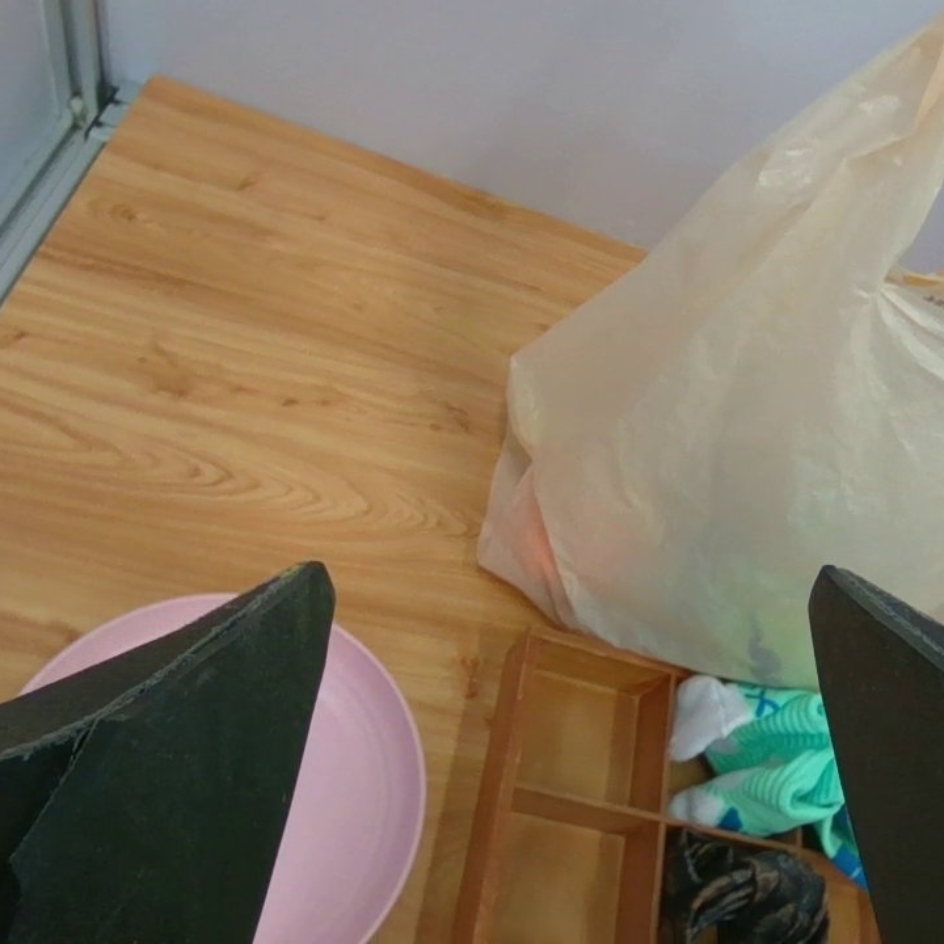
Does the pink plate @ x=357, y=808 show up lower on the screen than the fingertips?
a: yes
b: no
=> a
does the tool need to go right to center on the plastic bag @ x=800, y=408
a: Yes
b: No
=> a
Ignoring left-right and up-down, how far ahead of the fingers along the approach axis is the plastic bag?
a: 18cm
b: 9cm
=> a
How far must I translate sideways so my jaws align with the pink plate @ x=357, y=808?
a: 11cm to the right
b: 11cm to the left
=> b
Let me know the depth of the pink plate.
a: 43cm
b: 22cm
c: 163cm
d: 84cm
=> a
